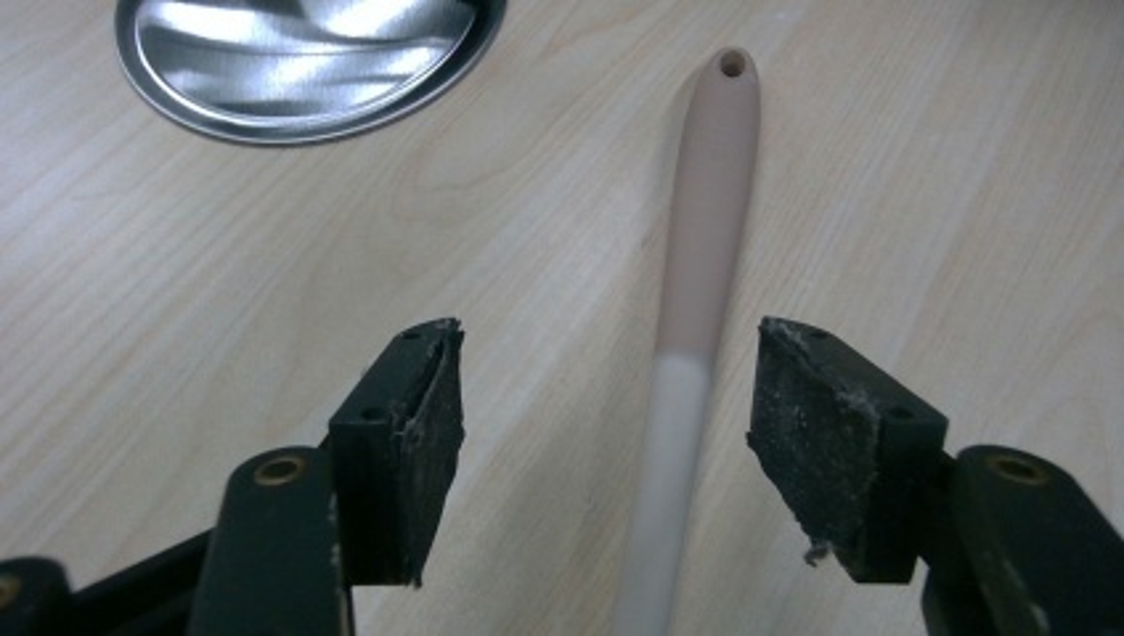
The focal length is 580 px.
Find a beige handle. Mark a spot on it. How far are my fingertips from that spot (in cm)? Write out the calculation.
Where the fingertips would meet: pixel (611, 356), depth ≈ 11.4 cm
Beige handle: pixel (725, 112), depth ≈ 19.1 cm
Forward = object depth - fingertip depth = 19.1 - 11.4 = 7.7 cm
Right of the fingertips ≈ 4.5 cm
Down from the fingertips ≈ -7.6 cm
Distance = √(forward² + right² + down²) = √(7.7² + 4.5² + (-7.6)²) = 11.7 cm
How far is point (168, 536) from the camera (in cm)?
14.6
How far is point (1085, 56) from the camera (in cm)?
20.9
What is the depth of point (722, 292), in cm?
16.6
